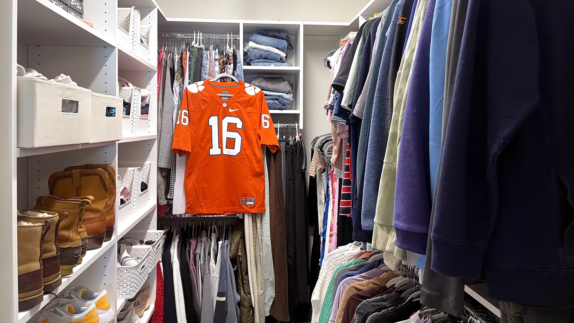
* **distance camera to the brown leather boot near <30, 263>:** 160 centimeters.
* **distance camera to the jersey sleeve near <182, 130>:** 297 centimeters.
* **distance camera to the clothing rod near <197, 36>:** 340 centimeters.
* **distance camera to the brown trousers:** 317 centimeters.
